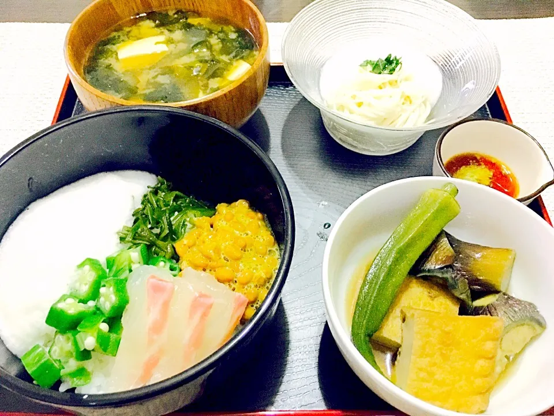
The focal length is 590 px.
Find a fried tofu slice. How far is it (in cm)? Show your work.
Position in the image: (415, 300)
Edges: (373, 336), (444, 289)
Size in pixels = sqrt((444 - 373)^2 + (336 - 289)^2) = 85 px
True size ≈ 4.5 cm
Depth = focal length * true size / size in pixels = 590 * 4.5 / 85 = 31.2 cm
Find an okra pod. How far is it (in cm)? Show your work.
Position in the image: (399, 263)
Edges: (354, 342), (447, 183)
Size in pixels = sqrt((447 - 354)^2 + (342 - 183)^2) = 184 px
True size ≈ 9.8 cm
Depth = focal length * true size / size in pixels = 590 * 9.8 / 184 = 31.4 cm
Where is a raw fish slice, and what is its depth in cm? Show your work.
Position in the image: (141, 329)
Edges: (126, 389), (154, 267)
Size in pixels = sqrt((154 - 126)^2 + (389 - 267)^2) = 125 px
True size ≈ 5.9 cm
Depth = focal length * true size / size in pixels = 590 * 5.9 / 125 = 27.8 cm
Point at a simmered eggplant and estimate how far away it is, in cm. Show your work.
Position in the image: (467, 263)
Edges: (422, 256), (511, 271)
Size in pixels = sqrt((511 - 422)^2 + (271 - 256)^2) = 90 px
True size ≈ 4.8 cm
Depth = focal length * true size / size in pixels = 590 * 4.8 / 90 = 31.5 cm
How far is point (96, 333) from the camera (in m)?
0.276
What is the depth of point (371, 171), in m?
0.393
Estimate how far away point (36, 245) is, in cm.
31.0
